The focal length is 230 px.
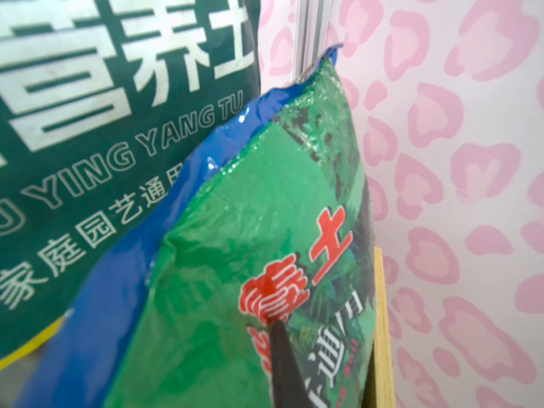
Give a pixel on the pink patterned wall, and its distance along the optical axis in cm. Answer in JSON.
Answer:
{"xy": [488, 176], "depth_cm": 22.8}

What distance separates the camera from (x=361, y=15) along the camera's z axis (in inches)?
12.01

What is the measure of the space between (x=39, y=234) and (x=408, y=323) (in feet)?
1.445

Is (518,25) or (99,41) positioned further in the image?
(518,25)

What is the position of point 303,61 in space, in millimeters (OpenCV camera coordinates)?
(52, -226, 392)

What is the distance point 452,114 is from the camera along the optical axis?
24.1cm

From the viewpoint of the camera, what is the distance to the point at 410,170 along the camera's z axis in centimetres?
29.7

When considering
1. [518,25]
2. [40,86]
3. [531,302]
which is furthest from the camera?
[531,302]

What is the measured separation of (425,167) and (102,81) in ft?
1.032

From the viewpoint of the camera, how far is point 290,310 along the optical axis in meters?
0.093

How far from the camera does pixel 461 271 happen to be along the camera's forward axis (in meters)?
0.272

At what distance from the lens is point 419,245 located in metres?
0.312

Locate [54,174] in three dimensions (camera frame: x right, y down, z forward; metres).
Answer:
(-0.070, -0.009, 0.071)

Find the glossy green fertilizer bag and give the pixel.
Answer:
(240,230)

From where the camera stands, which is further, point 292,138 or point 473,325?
point 473,325

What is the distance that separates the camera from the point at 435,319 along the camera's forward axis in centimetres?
31.7

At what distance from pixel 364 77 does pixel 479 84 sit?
13.9 cm

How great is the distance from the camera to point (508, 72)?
19.8 cm

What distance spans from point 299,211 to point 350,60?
33.5 centimetres
